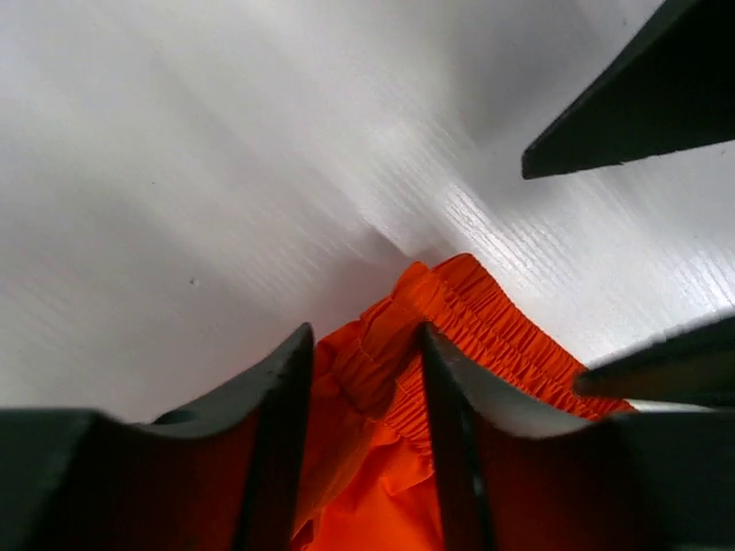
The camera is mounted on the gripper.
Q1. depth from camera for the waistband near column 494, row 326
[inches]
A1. The camera is 6.4 inches from the waistband near column 494, row 326.

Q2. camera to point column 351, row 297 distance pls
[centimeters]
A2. I'd say 17.4 centimeters.

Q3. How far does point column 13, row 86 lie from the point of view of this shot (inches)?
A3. It's 5.4 inches away.

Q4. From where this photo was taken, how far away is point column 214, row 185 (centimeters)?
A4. I'd estimate 15.6 centimeters.

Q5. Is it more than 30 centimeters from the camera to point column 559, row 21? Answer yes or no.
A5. no

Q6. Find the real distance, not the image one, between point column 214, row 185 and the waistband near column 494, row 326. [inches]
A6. I get 4.5 inches.

